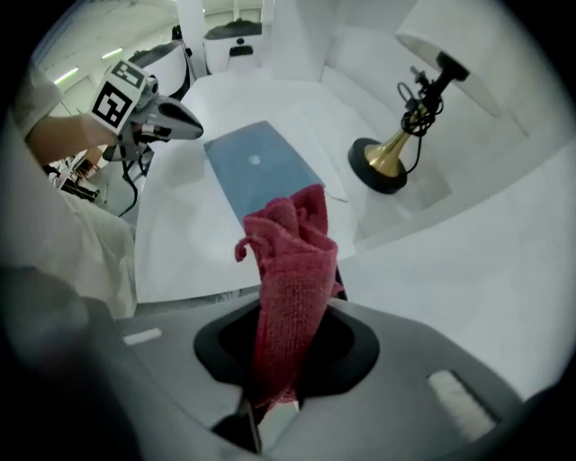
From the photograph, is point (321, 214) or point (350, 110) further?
point (350, 110)

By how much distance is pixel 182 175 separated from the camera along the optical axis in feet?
0.677

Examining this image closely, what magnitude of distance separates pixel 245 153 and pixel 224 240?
0.527 feet

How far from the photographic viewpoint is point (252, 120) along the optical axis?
0.276 m

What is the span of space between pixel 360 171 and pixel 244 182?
200mm

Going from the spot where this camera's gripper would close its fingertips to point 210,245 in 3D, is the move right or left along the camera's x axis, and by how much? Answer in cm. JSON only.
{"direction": "left", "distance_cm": 10.6}

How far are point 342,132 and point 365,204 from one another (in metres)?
0.193

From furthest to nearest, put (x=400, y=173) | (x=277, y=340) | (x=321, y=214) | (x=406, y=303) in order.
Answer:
(x=400, y=173)
(x=406, y=303)
(x=321, y=214)
(x=277, y=340)

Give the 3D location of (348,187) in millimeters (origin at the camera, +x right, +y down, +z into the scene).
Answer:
(99, -66, 216)

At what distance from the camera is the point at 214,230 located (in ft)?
0.599

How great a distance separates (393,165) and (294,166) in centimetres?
17.8

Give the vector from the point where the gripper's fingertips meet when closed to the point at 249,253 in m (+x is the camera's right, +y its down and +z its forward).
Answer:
(-0.047, -0.017, 0.071)

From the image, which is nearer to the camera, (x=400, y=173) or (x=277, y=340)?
(x=277, y=340)

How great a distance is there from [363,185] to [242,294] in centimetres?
25.6

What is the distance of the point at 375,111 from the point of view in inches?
10.53

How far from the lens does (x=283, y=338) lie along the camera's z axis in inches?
2.44

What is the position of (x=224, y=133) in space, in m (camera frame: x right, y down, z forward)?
(-0.147, -0.209, 0.254)

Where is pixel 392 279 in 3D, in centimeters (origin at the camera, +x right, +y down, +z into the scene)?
(16.4, 8.5, 18.0)

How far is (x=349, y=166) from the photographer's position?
0.761ft

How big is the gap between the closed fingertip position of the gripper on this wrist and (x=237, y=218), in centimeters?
12.7

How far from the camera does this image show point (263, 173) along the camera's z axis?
0.698 ft

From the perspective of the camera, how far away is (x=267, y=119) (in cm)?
28.1

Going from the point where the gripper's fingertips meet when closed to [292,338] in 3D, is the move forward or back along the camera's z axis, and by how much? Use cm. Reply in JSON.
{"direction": "back", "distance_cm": 4.5}

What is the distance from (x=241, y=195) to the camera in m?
0.198

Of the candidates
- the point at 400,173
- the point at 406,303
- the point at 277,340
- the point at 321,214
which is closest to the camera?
the point at 277,340

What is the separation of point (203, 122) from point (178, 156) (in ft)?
0.416
